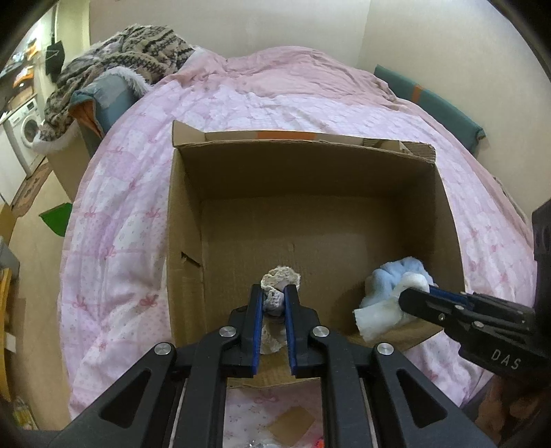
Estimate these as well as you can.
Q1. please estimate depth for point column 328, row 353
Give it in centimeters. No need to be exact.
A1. 7 centimeters

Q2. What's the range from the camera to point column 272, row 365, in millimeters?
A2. 147 millimeters

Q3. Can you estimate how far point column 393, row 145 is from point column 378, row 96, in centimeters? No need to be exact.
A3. 100 centimeters

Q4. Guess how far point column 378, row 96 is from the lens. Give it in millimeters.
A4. 906 millimeters

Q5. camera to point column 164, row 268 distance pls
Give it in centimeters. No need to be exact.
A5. 24 centimeters

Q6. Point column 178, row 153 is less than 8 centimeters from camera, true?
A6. No

